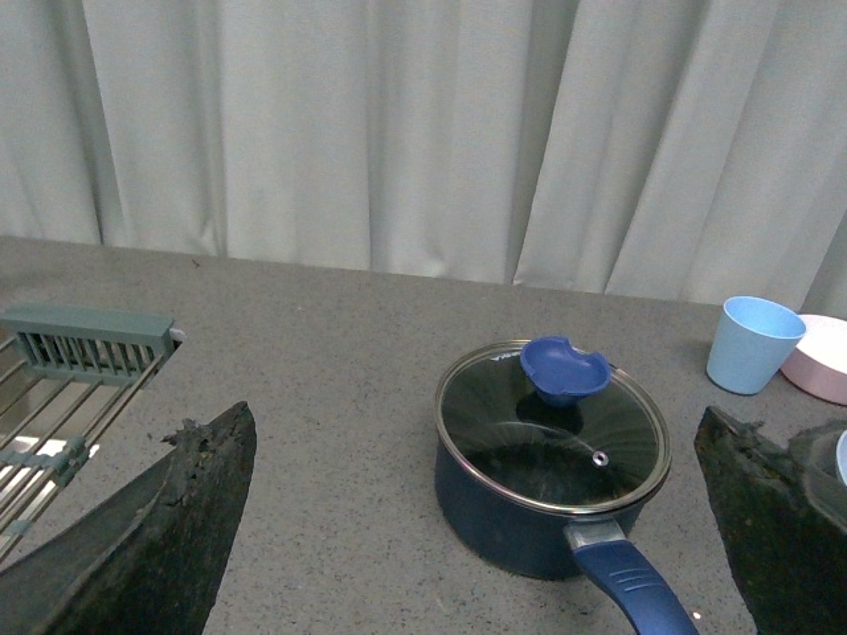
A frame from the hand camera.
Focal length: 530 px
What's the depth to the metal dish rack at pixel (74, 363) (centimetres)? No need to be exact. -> 63
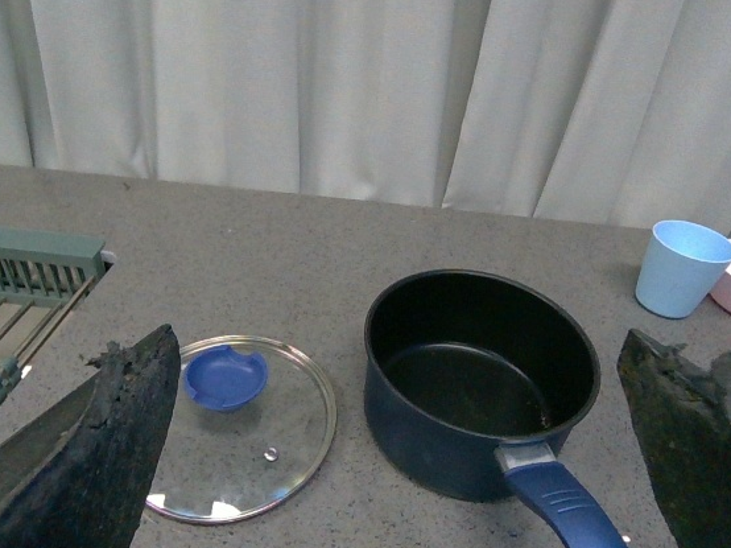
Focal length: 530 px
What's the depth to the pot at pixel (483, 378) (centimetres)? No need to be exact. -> 46
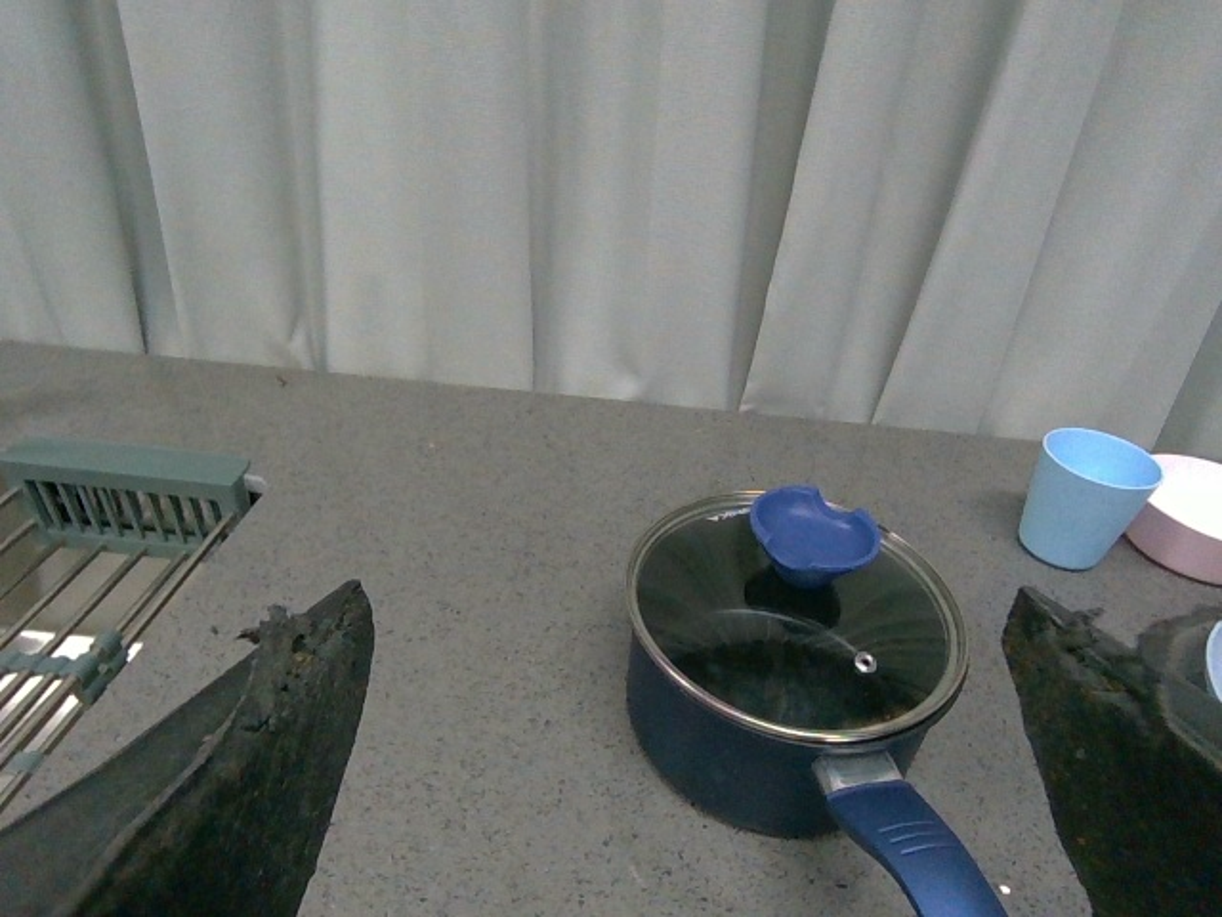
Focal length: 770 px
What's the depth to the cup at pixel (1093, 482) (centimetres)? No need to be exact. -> 51
